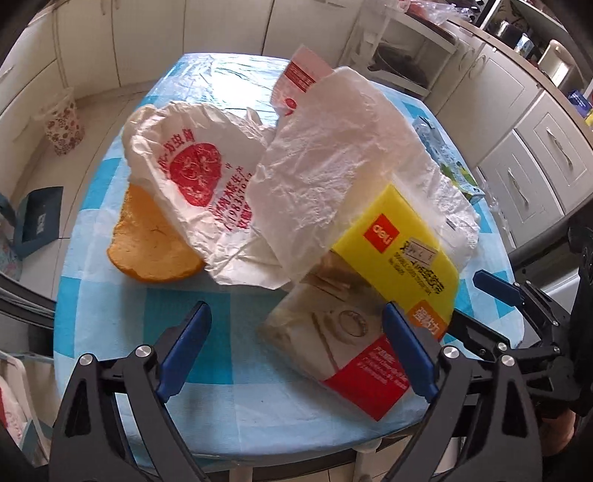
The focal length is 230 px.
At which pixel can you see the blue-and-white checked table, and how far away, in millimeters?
(110, 316), 103 millimeters

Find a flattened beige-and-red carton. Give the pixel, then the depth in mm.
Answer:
(345, 349), 105 mm

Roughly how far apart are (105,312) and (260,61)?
38.8 cm

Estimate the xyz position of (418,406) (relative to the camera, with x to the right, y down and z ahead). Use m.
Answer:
(0.091, 0.124, 0.120)

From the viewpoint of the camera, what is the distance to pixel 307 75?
0.120 m

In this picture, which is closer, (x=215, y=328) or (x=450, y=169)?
(x=215, y=328)

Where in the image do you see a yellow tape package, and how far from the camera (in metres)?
[401,252], 0.104 metres

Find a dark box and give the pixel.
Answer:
[39,222]

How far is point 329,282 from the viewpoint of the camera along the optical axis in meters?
0.104

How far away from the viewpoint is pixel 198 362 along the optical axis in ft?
0.360

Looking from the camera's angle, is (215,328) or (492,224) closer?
(215,328)

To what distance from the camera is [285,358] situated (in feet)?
0.406

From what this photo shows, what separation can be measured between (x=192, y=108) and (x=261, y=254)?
101mm

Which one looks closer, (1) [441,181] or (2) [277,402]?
(2) [277,402]

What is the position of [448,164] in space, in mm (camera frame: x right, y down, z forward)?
(184, -92, 222)

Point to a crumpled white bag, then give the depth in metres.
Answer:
(326, 159), 0.108 metres

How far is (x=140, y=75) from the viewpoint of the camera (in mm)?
698

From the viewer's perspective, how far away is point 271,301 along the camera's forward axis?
0.138 m

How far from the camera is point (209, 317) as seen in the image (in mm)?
108

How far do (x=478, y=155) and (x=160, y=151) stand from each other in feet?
3.059

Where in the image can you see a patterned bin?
[63,125]

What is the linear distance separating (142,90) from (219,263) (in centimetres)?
126.9

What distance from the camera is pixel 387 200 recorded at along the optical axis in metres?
0.103
